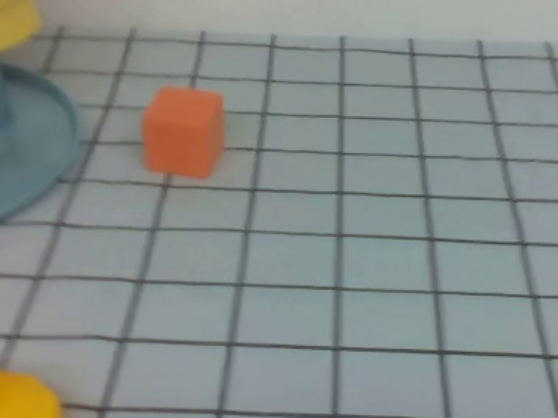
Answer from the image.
The distance between the camera and the surface at (x=259, y=348) comes out to 38.8 centimetres.
Measured from the camera, the surface at (x=255, y=231) is 45.2 centimetres away.
The scene depth at the surface at (x=16, y=169) is 48.2 centimetres.
The scene depth at the surface at (x=290, y=64) is 58.5 centimetres.
